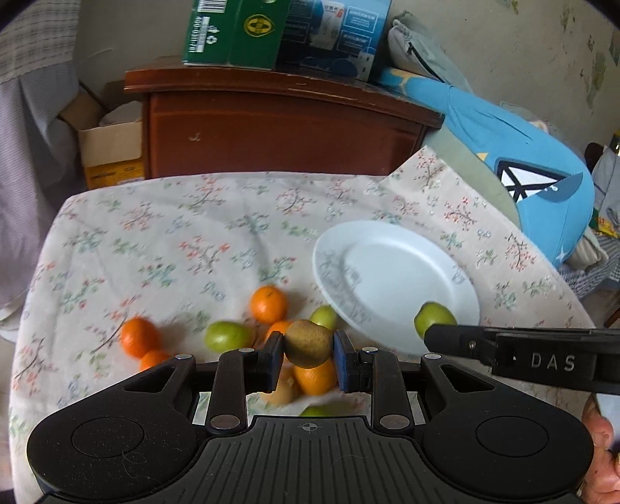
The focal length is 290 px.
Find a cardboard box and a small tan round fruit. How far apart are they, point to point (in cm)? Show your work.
Cardboard box: pixel (227, 32), depth: about 24.1 cm
Small tan round fruit: pixel (309, 343), depth: about 14.5 cm
Offset across the image: about 32.5 cm
Depth offset = 24.1 - 14.5 = 9.6 cm
Total distance = sqrt(offset across the image^2 + depth offset^2) = sqrt(32.5^2 + 9.6^2) = 33.9 cm
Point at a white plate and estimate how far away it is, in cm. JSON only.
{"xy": [378, 271], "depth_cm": 32.3}
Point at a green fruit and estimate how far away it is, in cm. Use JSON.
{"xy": [223, 336], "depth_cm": 20.4}
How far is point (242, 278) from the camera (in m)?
0.275
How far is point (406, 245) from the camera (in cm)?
36.6
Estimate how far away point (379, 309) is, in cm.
28.0
